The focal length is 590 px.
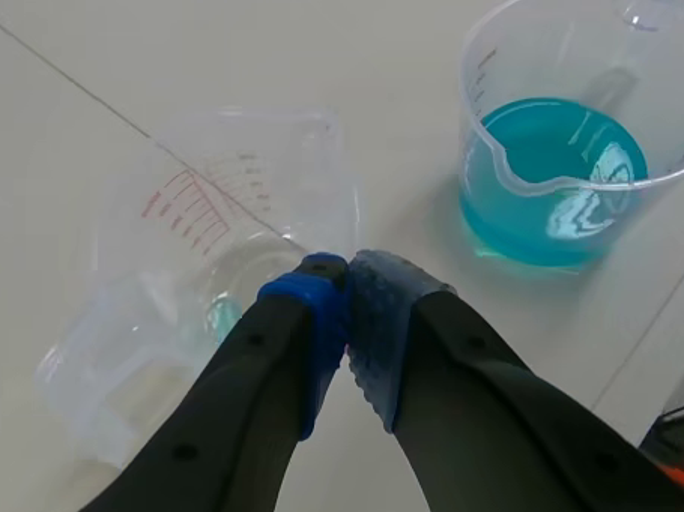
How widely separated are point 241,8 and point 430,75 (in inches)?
4.99

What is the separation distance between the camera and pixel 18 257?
0.982 feet

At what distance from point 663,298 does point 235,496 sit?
249 mm

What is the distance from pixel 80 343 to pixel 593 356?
0.205 m

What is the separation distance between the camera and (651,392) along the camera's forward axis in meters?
0.250

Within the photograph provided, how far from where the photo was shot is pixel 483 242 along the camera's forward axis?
0.281 meters

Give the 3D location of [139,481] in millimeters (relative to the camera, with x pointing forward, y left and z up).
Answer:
(63, 22, -25)

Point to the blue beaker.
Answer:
[553, 173]

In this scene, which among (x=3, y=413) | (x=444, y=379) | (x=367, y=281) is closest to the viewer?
(x=444, y=379)

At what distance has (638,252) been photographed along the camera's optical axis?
274mm

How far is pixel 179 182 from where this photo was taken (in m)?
0.308

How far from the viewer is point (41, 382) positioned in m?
0.268

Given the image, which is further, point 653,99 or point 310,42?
point 310,42

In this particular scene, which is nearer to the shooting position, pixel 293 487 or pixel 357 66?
pixel 293 487

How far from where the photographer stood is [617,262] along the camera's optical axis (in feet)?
0.894

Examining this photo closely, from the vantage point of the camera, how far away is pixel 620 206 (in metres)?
0.218

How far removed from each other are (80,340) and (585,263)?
0.215 m

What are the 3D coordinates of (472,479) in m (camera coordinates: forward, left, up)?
(0.086, -0.019, -0.032)

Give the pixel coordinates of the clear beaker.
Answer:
[223,224]
